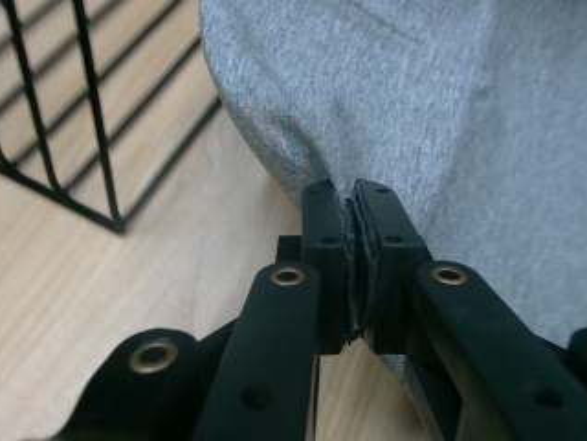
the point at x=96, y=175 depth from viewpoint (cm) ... 19
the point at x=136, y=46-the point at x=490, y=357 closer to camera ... point at x=490, y=357
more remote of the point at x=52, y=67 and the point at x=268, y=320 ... point at x=52, y=67
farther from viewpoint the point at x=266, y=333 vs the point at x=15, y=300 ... point at x=15, y=300
